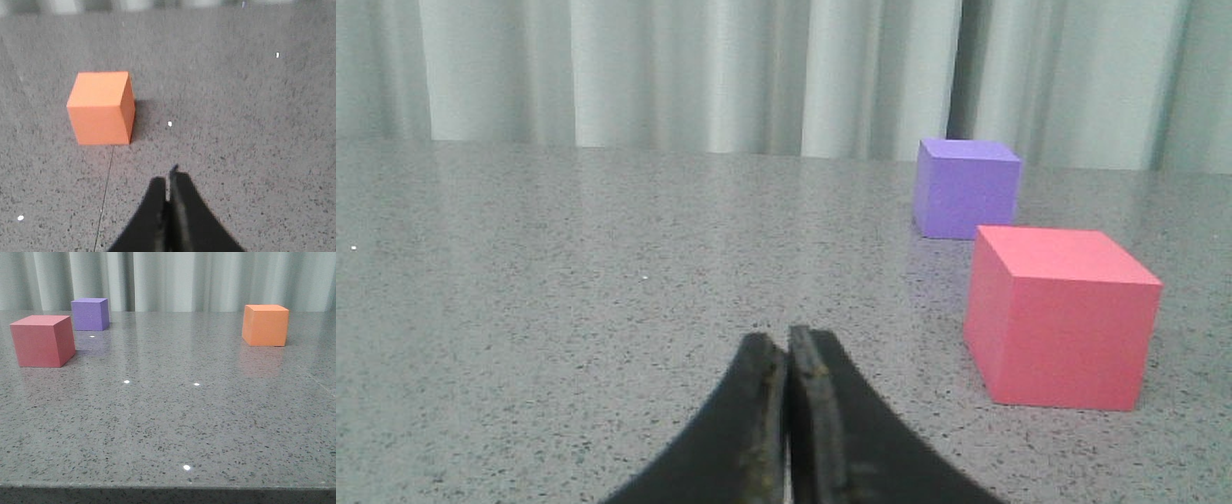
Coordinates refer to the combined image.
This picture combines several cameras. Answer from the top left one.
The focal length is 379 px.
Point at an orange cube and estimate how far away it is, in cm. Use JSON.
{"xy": [102, 108], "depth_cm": 40.5}
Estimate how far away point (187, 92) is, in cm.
50.3
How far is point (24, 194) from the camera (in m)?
0.397
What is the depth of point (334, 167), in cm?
39.7
